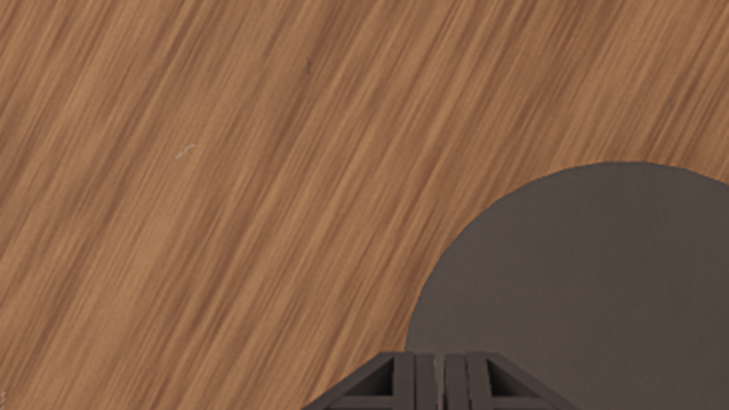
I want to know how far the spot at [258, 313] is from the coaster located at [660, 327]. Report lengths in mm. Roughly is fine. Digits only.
87
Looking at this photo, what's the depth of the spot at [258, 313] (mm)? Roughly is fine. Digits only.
220
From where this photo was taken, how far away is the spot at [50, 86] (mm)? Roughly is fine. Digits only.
226
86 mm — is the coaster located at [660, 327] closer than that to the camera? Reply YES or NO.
NO
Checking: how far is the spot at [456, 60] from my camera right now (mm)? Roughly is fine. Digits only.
213
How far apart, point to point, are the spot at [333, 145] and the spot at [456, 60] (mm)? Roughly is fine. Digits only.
33
